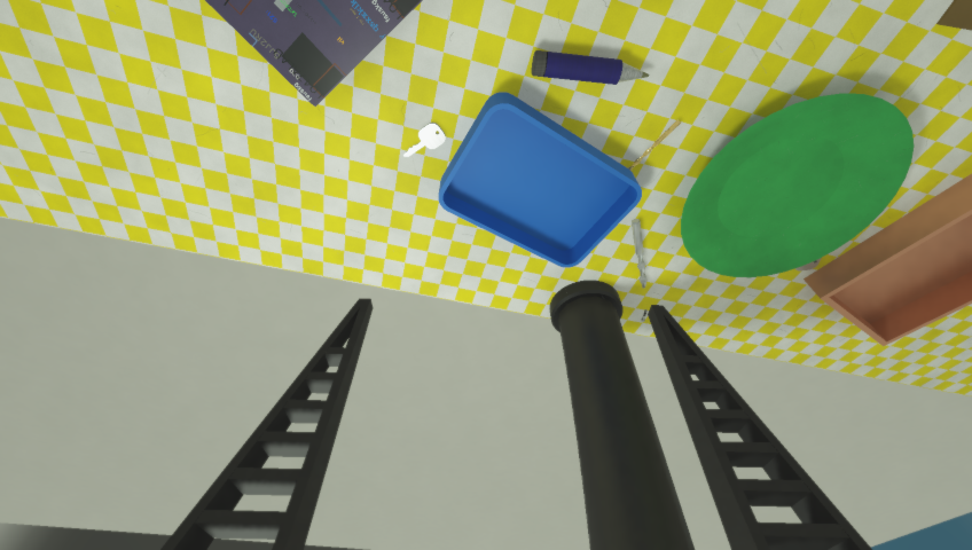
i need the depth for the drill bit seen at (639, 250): 46.2 cm.
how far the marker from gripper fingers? 25.2 cm.
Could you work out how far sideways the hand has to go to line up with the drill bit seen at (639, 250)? Right 15.8 cm.
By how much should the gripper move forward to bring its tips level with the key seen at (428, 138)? 25.6 cm.
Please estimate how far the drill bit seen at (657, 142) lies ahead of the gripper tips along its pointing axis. 25.9 cm.
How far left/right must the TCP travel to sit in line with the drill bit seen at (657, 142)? Right 14.6 cm.
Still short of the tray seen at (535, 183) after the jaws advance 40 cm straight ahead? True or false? False.
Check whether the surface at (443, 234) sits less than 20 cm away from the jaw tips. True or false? False.
